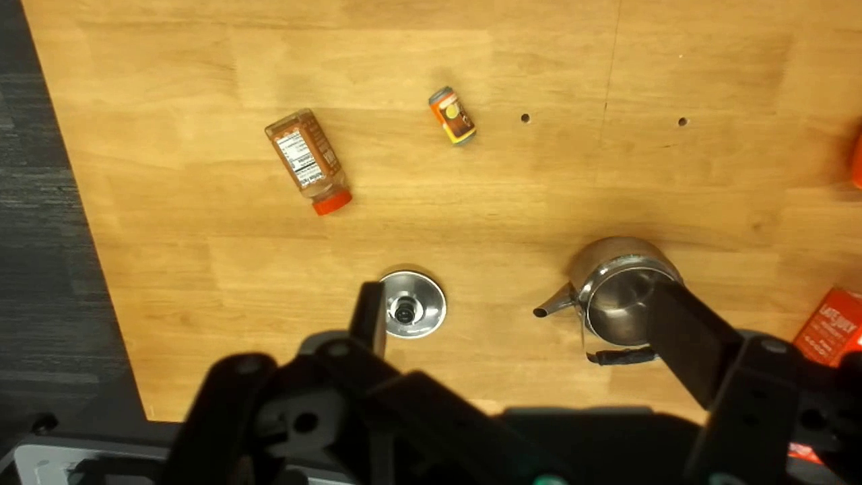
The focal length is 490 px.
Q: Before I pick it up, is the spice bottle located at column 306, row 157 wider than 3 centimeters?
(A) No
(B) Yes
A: B
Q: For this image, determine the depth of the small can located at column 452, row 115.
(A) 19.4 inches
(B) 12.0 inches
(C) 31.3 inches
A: A
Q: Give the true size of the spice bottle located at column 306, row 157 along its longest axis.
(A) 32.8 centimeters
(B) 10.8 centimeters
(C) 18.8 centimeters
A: B
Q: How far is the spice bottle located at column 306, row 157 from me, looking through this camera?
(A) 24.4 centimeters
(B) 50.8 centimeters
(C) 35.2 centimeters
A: B
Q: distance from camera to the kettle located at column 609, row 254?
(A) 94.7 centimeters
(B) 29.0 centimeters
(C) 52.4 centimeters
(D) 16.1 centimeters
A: C
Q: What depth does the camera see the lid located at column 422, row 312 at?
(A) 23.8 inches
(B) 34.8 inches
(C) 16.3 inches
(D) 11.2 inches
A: A
